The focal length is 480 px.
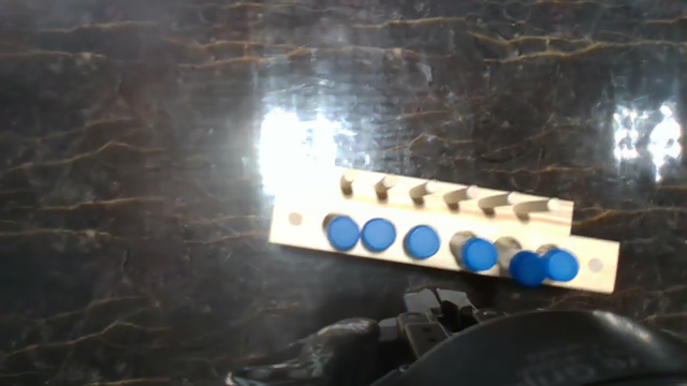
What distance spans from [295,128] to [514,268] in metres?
0.208

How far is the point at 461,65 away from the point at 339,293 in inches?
8.58

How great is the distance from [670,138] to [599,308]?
0.159 metres

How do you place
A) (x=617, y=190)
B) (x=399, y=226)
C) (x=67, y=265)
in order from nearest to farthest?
(x=399, y=226)
(x=67, y=265)
(x=617, y=190)

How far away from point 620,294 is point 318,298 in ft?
0.842

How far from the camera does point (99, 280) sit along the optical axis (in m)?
0.393

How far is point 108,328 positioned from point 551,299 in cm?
36.4

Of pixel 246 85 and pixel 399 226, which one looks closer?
pixel 399 226

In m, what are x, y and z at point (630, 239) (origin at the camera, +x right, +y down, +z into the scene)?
(0.239, 0.037, 0.417)

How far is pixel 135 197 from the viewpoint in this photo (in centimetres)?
39.7

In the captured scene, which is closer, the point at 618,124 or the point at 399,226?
the point at 399,226

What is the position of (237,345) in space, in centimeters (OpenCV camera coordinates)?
(-9.2, 12.2, 39.6)

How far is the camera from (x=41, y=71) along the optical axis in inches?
15.61

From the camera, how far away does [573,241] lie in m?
0.330

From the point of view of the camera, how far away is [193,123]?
0.401 meters

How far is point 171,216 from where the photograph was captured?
398 mm

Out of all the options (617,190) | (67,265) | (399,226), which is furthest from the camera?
(617,190)

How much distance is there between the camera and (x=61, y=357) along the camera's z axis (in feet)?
1.277

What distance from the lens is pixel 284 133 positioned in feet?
1.329

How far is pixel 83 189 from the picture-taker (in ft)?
1.297

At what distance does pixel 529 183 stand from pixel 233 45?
27.5 centimetres

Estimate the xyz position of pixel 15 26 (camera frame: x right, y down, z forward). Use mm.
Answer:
(-274, -139, 396)

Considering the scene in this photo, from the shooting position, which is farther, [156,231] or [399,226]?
[156,231]
